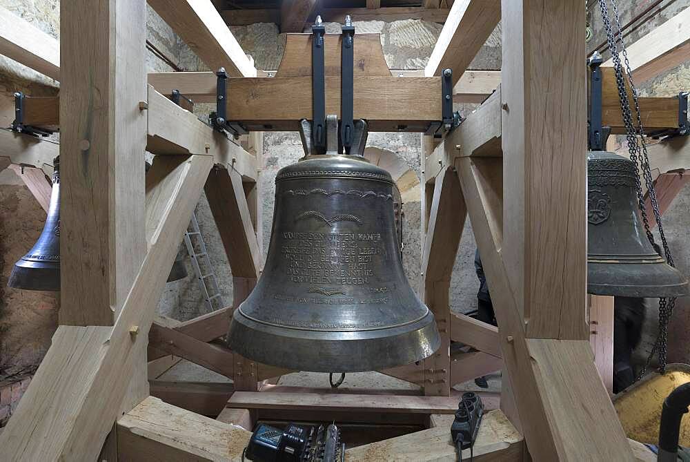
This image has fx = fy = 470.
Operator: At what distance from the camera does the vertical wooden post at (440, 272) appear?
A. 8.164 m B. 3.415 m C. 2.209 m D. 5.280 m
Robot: B. 3.415 m
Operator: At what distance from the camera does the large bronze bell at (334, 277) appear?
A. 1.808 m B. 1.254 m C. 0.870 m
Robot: A. 1.808 m
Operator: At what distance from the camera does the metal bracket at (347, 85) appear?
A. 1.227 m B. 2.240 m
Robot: B. 2.240 m
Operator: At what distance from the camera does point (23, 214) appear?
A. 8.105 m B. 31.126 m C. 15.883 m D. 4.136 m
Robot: D. 4.136 m
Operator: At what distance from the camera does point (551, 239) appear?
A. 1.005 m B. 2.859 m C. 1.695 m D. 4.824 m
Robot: C. 1.695 m
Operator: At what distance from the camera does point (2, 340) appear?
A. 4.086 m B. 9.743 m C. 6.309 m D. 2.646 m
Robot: A. 4.086 m
